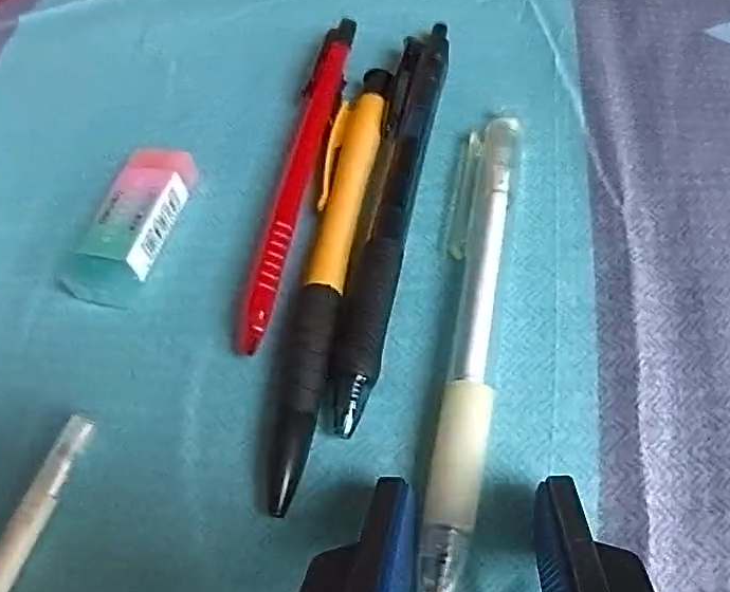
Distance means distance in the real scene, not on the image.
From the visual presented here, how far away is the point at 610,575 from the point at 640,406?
2.12 inches

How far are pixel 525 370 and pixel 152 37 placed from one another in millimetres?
194

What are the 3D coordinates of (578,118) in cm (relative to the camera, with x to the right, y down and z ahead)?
(6.1, -5.2, 17.8)

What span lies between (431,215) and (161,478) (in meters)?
0.092

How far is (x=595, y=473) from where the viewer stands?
0.122 m

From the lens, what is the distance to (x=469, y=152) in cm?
17.3

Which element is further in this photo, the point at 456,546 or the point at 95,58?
the point at 95,58

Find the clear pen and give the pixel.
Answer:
(477, 282)

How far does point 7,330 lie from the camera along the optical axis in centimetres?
16.7

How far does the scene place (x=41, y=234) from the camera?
0.610ft

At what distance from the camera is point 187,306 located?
16.2 cm

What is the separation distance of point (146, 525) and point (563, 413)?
0.307ft

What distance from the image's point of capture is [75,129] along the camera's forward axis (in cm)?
21.2

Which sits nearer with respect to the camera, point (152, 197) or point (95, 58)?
point (152, 197)

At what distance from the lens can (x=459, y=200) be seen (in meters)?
0.165

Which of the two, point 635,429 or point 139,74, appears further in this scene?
point 139,74

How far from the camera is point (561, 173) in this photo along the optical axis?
0.168 m

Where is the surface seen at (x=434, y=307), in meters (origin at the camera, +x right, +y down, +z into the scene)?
(0.016, 0.003, 0.151)
